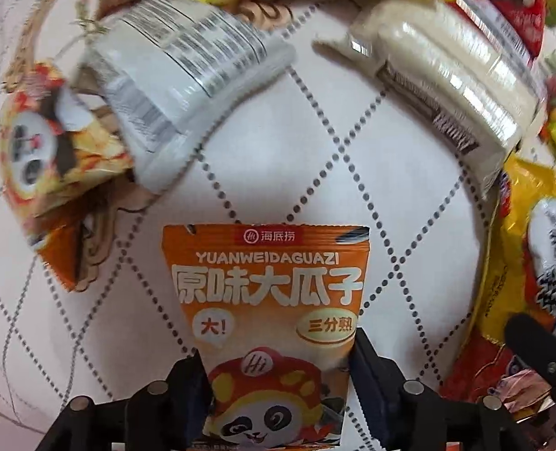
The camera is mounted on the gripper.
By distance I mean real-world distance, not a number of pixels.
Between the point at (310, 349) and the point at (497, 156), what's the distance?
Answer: The estimated distance from the point at (497, 156) to the point at (310, 349) is 111 mm.
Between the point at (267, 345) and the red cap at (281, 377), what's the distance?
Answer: The estimated distance from the red cap at (281, 377) to the point at (267, 345) is 14 mm.
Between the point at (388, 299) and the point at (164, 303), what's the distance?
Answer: The estimated distance from the point at (164, 303) to the point at (388, 299) is 91 mm.
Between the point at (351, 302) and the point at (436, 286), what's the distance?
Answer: The estimated distance from the point at (436, 286) to the point at (351, 302) is 54 mm.
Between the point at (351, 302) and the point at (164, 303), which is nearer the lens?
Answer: Comparing the point at (164, 303) with the point at (351, 302), the nearer to the camera is the point at (351, 302).
